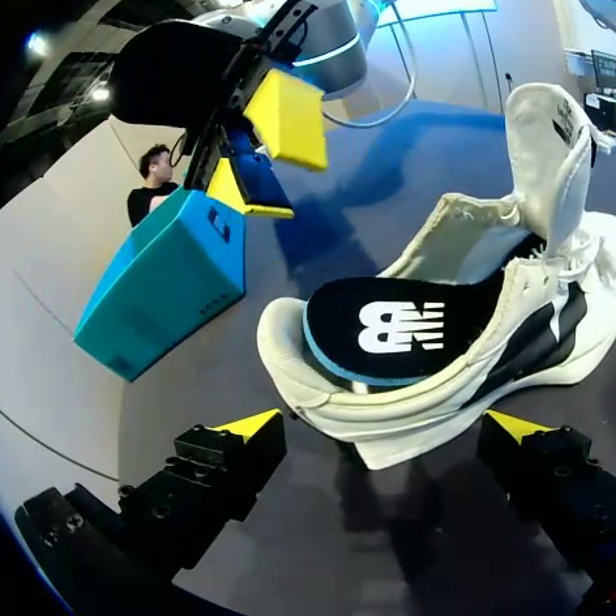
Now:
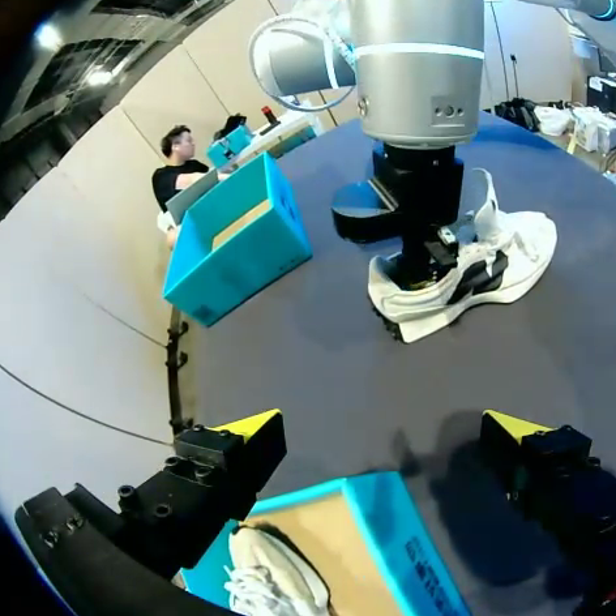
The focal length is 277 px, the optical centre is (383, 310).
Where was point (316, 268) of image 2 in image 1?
[246, 309]
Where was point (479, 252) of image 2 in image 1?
[547, 284]
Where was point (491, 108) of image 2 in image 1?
hidden
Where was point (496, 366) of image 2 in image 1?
hidden
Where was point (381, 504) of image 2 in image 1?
out of view
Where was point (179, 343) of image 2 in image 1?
hidden
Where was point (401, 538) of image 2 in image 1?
out of view
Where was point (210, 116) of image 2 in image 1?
hidden
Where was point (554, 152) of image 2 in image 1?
hidden
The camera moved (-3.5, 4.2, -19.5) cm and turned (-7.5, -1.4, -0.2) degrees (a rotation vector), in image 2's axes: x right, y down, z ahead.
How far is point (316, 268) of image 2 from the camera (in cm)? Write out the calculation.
Match in image 1: (246, 309)
Lens distortion: too large to triangulate
Estimated depth ~ 50.7 cm
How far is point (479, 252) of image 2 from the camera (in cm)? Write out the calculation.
Match in image 1: (547, 284)
Lens distortion: too large to triangulate
Estimated depth ~ 29.6 cm
